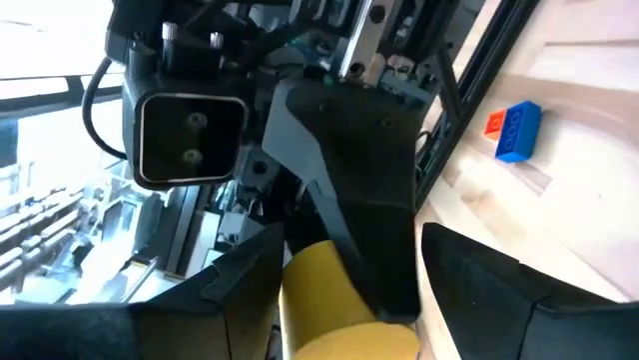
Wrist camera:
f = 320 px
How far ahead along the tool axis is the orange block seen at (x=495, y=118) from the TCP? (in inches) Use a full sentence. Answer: The fingertips would draw even with the orange block seen at (x=495, y=118) after a forward move of 12.2 inches.
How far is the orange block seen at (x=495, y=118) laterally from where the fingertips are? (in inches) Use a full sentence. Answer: Lining my fingers up with the orange block seen at (x=495, y=118) takes a sideways move of 8.1 inches right.
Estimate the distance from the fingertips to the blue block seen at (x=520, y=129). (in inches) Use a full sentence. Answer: The distance from the fingertips to the blue block seen at (x=520, y=129) is 12.9 inches.
